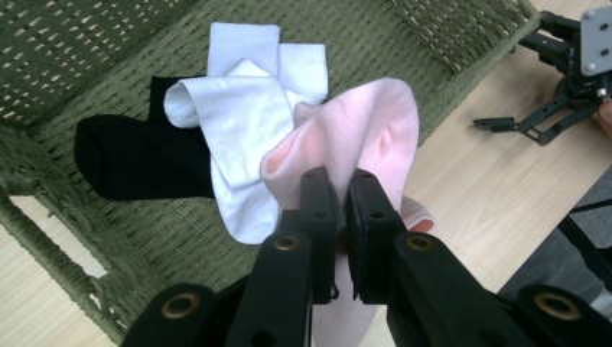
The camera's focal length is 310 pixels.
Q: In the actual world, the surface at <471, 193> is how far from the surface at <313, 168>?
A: 299mm.
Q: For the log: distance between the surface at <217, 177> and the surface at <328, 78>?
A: 158mm.
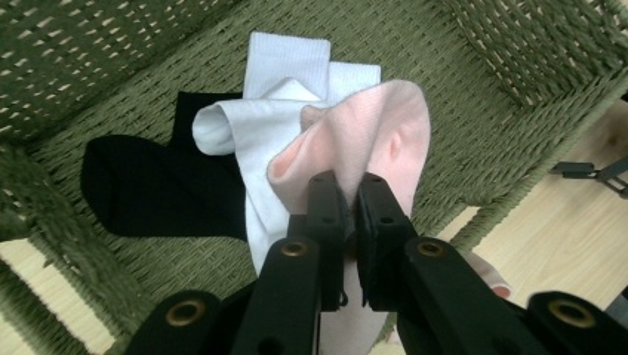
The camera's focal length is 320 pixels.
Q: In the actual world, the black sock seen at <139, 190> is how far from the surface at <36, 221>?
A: 65mm.
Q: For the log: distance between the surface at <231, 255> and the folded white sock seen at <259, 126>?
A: 111mm.
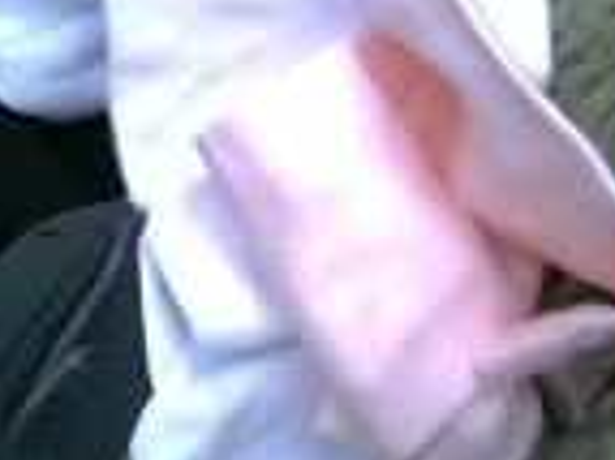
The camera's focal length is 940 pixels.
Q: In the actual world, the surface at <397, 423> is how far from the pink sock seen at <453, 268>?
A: 35mm.
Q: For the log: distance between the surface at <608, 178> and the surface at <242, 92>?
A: 92mm.
